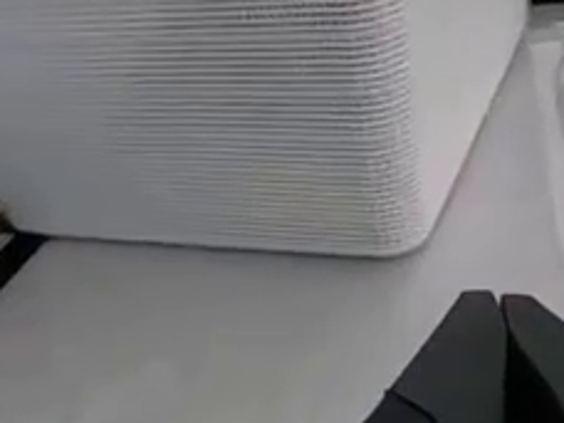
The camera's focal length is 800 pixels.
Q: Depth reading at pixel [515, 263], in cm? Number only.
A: 37.5
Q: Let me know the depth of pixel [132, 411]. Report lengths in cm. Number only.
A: 35.2
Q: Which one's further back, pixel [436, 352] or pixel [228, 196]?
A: pixel [228, 196]
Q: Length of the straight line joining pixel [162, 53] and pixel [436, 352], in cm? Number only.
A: 31.5
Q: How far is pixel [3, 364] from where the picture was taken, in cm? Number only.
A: 40.3
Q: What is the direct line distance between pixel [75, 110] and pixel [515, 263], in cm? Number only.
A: 23.0
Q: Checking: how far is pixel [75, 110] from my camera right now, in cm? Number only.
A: 42.0
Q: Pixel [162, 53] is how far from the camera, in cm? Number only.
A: 37.7
